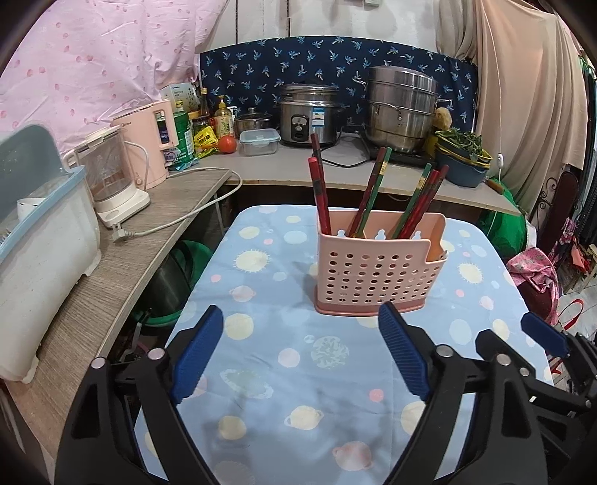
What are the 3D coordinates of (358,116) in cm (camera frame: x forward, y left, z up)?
(102.3, -30.0, 64.2)

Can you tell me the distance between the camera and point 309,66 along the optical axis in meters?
0.855

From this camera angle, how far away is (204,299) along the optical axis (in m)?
0.359

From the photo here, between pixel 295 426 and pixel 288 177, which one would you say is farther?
pixel 288 177

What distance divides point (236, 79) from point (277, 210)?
87.1 cm

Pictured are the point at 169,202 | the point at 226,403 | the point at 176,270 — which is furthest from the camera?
the point at 176,270

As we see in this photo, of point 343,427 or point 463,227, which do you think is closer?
point 343,427

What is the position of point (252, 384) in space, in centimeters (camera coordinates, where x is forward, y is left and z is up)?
(25.1, 6.1, -18.3)

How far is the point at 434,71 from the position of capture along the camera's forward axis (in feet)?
2.471

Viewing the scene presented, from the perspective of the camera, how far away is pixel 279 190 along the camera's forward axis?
0.700m

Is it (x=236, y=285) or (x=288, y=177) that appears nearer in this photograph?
(x=236, y=285)

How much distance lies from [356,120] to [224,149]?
2.229 feet

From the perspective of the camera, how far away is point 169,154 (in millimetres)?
661

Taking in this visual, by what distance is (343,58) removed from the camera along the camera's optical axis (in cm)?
80.2

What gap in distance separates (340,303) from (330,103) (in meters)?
0.772

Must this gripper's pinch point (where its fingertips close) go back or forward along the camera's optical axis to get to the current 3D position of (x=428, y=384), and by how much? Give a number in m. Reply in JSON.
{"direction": "back", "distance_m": 0.074}

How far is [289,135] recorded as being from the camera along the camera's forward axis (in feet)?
2.717

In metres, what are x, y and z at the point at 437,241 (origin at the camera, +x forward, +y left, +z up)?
(0.301, -0.207, 0.000)

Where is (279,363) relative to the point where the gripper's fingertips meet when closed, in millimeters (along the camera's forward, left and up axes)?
(145, 26, -128)

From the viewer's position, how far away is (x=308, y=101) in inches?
29.25

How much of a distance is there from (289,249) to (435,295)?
0.963 ft

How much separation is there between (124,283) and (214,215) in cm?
44.0

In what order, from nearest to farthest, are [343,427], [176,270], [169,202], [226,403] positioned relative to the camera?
[343,427]
[226,403]
[169,202]
[176,270]

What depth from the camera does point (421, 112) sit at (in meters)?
0.625

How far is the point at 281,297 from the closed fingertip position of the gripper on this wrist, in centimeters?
24.2

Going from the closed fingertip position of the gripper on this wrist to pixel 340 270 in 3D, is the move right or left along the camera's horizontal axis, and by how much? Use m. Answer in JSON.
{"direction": "right", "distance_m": 0.051}

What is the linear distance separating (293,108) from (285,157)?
0.203 metres
